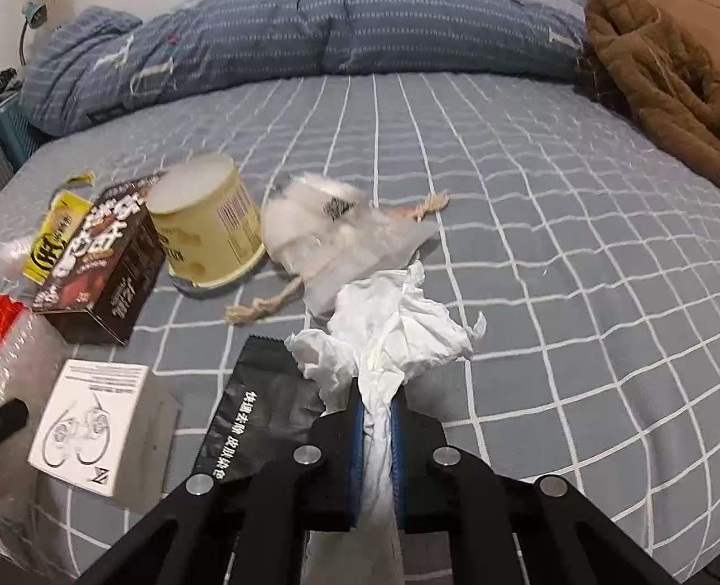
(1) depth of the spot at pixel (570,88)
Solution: Approx. 61.7 centimetres
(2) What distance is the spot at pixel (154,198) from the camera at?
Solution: Approx. 19.0 centimetres
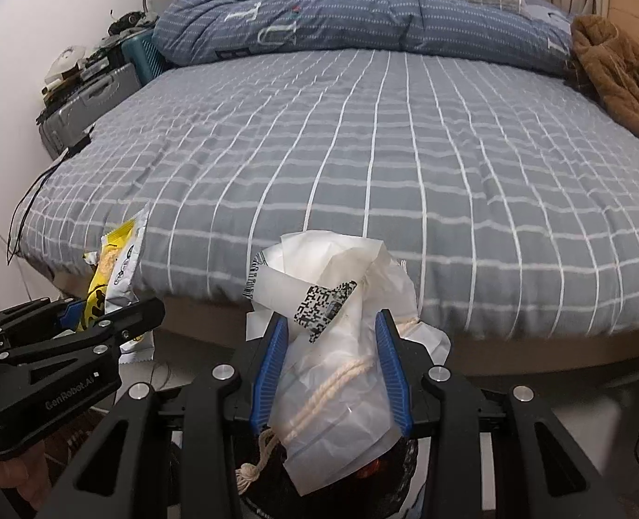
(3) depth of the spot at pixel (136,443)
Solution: Approx. 4.6 centimetres
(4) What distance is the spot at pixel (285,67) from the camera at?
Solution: Approx. 64.3 centimetres
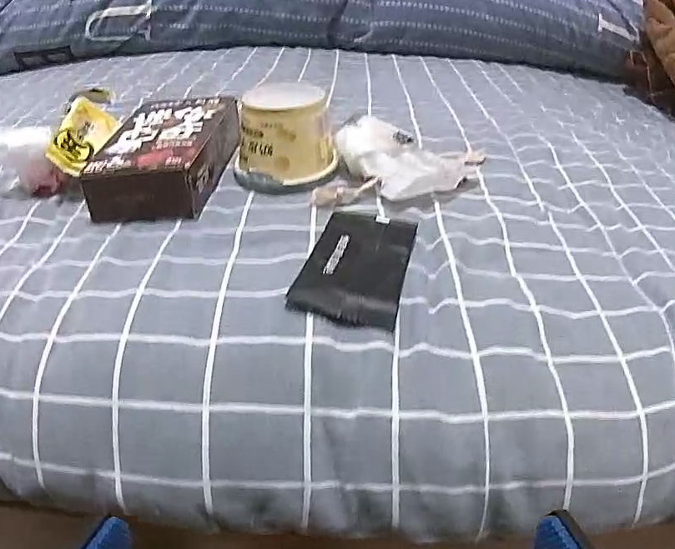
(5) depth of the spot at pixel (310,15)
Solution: Approx. 85.0 centimetres
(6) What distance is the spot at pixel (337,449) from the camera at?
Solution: Approx. 23.5 centimetres
